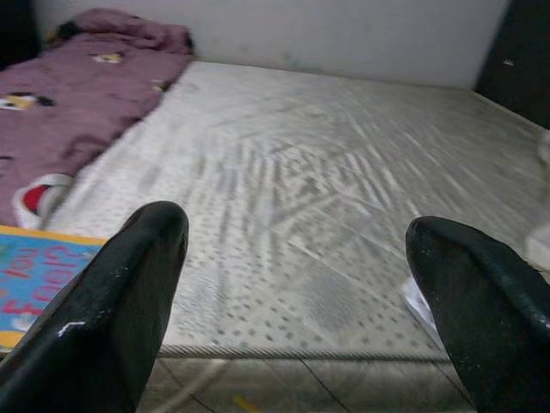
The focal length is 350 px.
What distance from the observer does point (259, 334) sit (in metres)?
0.378

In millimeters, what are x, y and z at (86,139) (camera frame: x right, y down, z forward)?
(-357, -126, 652)

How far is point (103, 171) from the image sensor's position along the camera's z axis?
62.0cm

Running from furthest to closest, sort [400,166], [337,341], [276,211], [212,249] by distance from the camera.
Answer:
[400,166], [276,211], [212,249], [337,341]

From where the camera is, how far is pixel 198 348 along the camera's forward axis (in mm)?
354

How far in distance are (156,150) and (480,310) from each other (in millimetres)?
719

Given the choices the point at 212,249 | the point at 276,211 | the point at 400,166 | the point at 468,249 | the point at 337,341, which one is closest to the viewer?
the point at 468,249

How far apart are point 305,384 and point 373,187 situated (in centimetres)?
42.7

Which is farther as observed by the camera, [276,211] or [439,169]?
[439,169]

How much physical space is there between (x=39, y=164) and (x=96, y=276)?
0.595 meters

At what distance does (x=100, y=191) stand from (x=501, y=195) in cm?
77.4

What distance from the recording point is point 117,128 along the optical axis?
74.1cm

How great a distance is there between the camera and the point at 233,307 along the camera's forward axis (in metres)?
0.403

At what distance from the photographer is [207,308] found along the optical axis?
398mm

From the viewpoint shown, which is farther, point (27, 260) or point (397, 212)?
point (397, 212)

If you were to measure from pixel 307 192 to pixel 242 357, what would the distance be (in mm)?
347

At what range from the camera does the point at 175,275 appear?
9.5cm

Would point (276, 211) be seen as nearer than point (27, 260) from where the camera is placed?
No

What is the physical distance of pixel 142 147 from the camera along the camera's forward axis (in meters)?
0.714

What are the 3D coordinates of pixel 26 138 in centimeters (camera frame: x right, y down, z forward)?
(-45.0, -12.4, 62.5)

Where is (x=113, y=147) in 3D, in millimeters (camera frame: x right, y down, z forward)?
(-328, -120, 702)

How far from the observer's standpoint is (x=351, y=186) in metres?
0.675

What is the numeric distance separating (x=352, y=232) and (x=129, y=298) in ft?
1.665
